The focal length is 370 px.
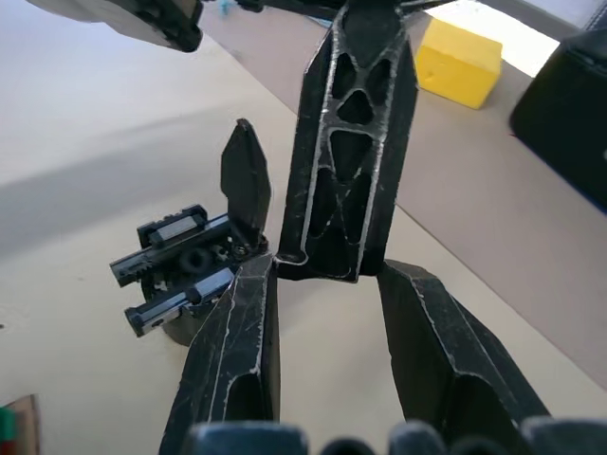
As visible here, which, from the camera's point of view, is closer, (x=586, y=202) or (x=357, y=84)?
(x=357, y=84)

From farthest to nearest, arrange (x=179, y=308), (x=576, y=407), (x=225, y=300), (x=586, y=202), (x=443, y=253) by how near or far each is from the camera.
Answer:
(x=586, y=202), (x=443, y=253), (x=576, y=407), (x=179, y=308), (x=225, y=300)

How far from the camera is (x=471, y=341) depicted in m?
0.064

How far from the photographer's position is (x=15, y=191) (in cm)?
25.2

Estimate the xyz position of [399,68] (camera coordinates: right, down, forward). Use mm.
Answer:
(21, -35, 84)

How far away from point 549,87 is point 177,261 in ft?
1.254

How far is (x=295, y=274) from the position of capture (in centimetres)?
9.1

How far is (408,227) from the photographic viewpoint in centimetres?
30.1

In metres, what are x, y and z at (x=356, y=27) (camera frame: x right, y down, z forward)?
(0.011, -0.043, 0.082)

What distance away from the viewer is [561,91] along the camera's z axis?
0.356 meters

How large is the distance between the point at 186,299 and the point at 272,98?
0.266 metres

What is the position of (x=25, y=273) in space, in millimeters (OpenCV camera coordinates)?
(-168, 30, 219)

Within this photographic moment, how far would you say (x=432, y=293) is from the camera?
0.245 ft

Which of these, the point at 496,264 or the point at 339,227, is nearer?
the point at 339,227

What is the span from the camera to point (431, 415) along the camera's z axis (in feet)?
0.214

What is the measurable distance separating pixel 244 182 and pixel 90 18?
95mm

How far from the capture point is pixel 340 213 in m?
0.087

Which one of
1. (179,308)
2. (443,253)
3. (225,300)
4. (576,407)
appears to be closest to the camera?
(225,300)

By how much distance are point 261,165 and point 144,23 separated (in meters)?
0.065

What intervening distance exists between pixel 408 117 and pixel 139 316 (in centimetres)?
13.6

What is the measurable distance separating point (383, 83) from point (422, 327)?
0.175 feet

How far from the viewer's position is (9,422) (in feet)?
0.541

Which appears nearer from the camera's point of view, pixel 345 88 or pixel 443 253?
pixel 345 88
